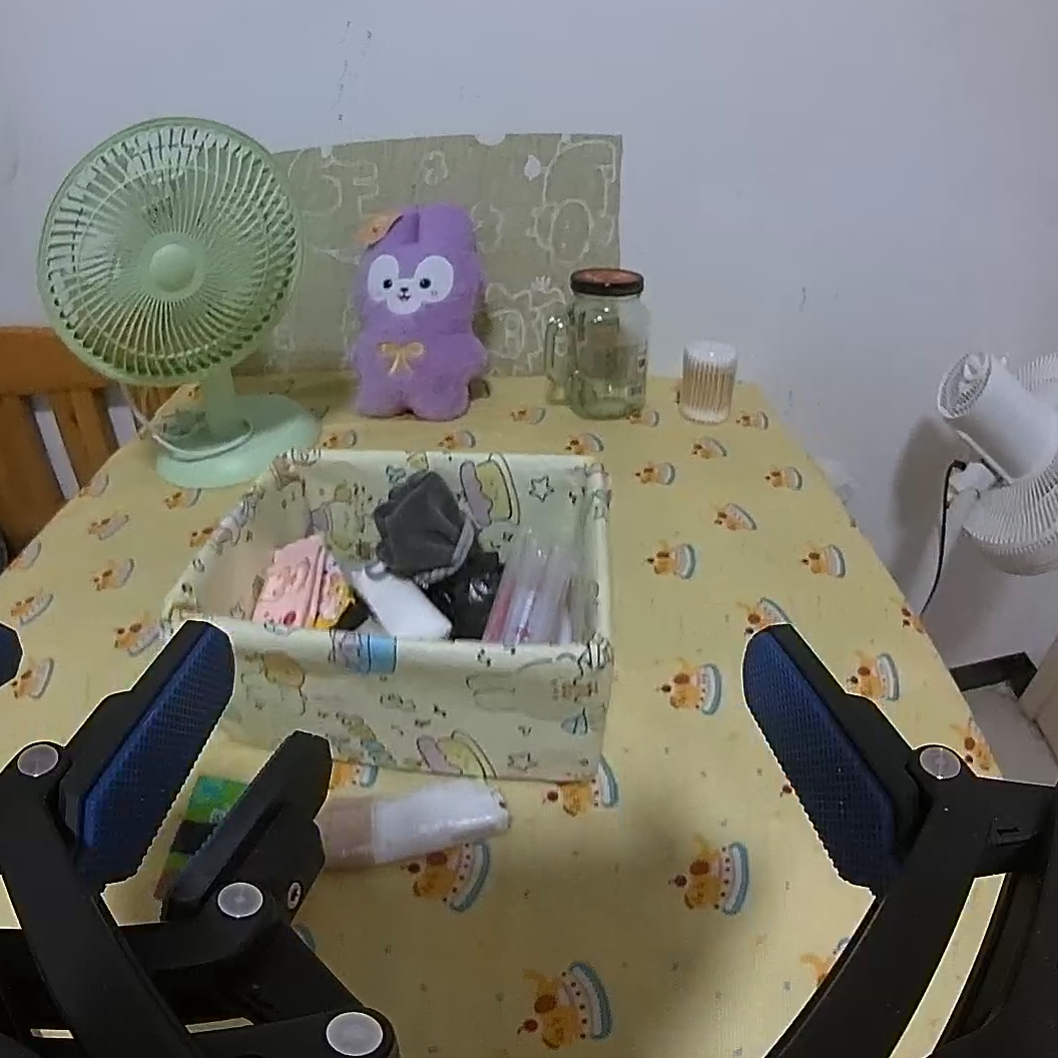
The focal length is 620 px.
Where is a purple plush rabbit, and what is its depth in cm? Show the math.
Pixel: (417, 356)
Endpoints: (358, 312), (474, 312)
Span in pixels = 474 − 358 = 116 px
True span ≈ 12.0 cm
Depth = focal length × true span / span in pixels = 620 × 12.0 / 116 = 64.1 cm
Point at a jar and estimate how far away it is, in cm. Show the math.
Pixel: (594, 351)
Endpoints: (596, 269), (596, 418)
Span in pixels = 418 − 269 = 149 px
True span ≈ 14.8 cm
Depth = focal length × true span / span in pixels = 620 × 14.8 / 149 = 61.6 cm
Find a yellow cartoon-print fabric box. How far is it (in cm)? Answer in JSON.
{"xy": [405, 703], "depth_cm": 24.4}
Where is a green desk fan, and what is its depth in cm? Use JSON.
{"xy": [171, 251], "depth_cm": 38.7}
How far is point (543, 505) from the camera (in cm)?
35.9
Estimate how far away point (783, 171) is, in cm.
58.6
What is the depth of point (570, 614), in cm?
29.6
